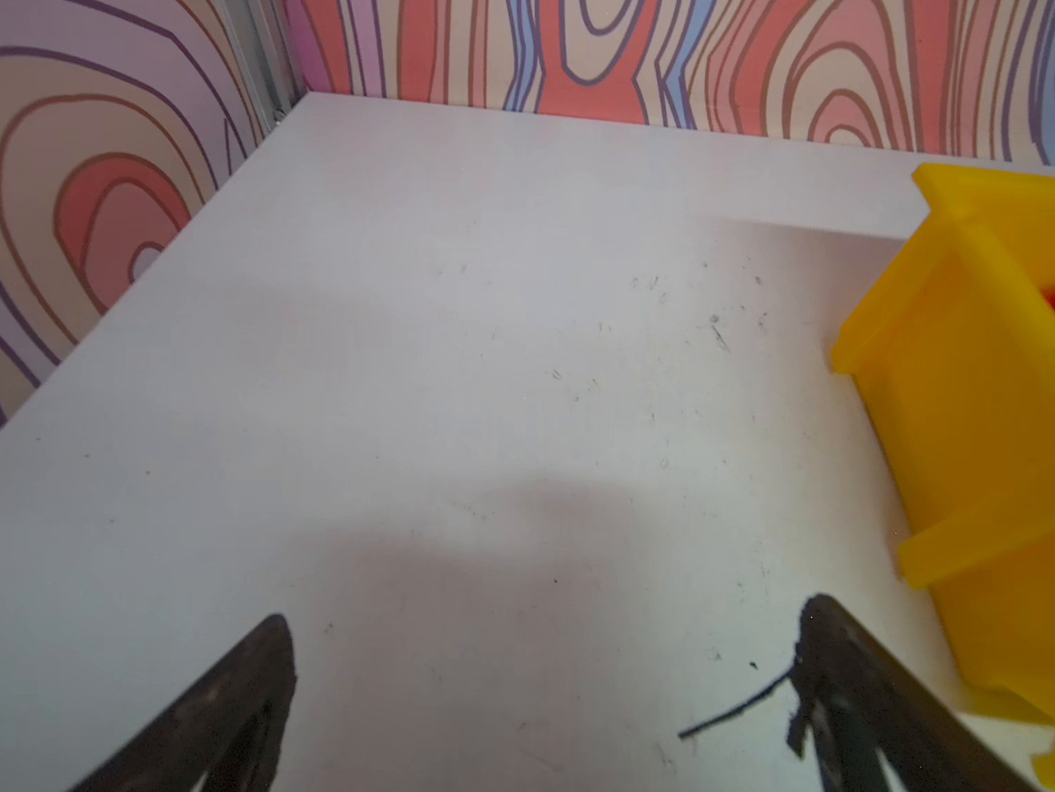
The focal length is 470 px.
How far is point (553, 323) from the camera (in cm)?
23.9
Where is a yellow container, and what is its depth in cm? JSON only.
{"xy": [963, 402], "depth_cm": 15.5}
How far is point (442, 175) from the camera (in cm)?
31.9
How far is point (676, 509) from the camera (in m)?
0.18
